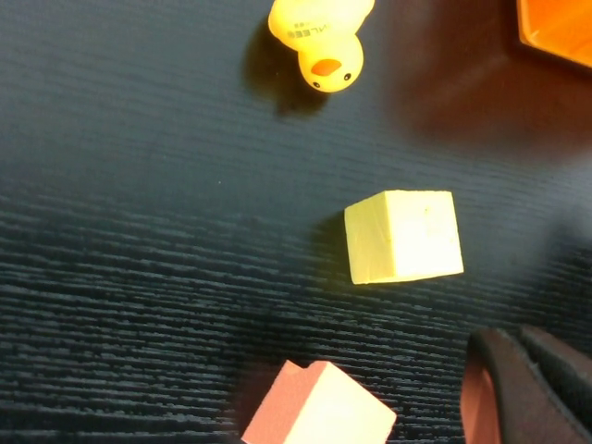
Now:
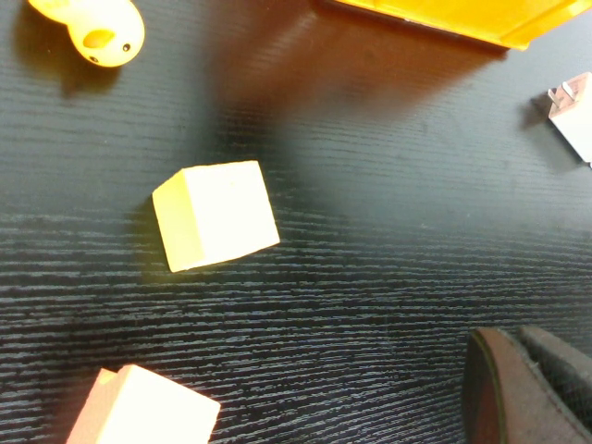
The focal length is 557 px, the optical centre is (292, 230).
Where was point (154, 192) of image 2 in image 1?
[346, 209]
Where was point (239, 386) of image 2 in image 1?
[399, 403]
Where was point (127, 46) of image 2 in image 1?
[348, 75]
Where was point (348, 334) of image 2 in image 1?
hidden
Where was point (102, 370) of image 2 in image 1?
[287, 361]
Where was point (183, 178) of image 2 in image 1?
[384, 198]
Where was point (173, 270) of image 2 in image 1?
[354, 282]
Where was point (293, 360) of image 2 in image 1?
[452, 389]
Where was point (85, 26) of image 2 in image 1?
[318, 55]
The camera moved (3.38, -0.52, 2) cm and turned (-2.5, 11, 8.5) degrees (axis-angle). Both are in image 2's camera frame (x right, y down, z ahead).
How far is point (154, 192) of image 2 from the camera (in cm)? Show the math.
In image 1: (346, 209)
Lens distortion: small
With the camera's turn undone = (346, 209) rotated by (2.5, -11, -8.5) degrees = (234, 185)
Parallax in x = 234 - 154 = 80 px
Pixels from centre = 234 - 292 = -58 px
Depth = (focal length * move right - pixels from centre * move ahead) / parallax = (557 * 3.38 - (-58) * 2) / 80 = (1882.66 - (-116)) / 80 = 1998.66 / 80 = 25.0 cm
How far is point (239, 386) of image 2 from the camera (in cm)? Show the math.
In image 1: (399, 403)
Lens distortion: small
With the camera's turn undone = (399, 403) rotated by (2.5, -11, -8.5) degrees = (312, 364)
Parallax in x = 312 - 239 = 73 px
Pixels from centre = 312 - 292 = 20 px
Depth = (focal length * move right - pixels from centre * move ahead) / parallax = (557 * 3.38 - 20 * 2) / 73 = (1882.66 - 40) / 73 = 1842.66 / 73 = 25.2 cm
